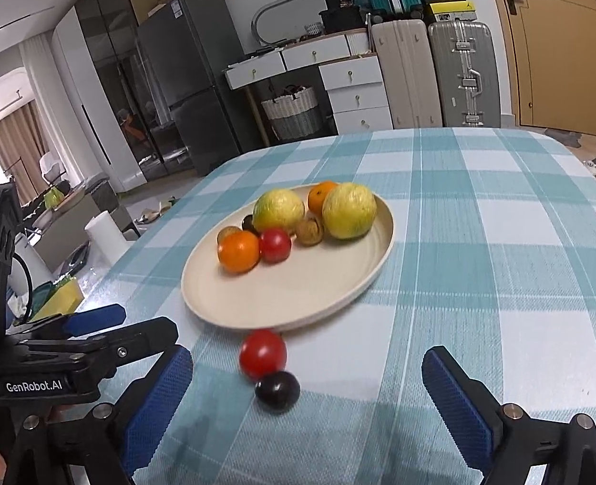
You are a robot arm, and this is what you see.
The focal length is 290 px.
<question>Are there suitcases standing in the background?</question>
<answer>Yes, there are suitcases standing in the background.</answer>
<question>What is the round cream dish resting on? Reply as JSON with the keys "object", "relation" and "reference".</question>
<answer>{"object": "round cream dish", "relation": "on", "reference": "checked tablecloth"}</answer>
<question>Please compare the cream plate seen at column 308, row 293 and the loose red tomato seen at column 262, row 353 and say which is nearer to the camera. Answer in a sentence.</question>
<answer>That would be the loose red tomato.</answer>
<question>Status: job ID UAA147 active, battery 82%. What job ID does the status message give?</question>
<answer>Job ID UAA147</answer>
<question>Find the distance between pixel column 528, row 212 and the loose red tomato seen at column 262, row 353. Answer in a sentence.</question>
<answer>The distance is about 27.3 centimetres.</answer>
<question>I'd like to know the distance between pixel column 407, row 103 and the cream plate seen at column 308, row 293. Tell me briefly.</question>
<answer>About 157.2 centimetres apart.</answer>
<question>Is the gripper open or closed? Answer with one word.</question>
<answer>Open</answer>
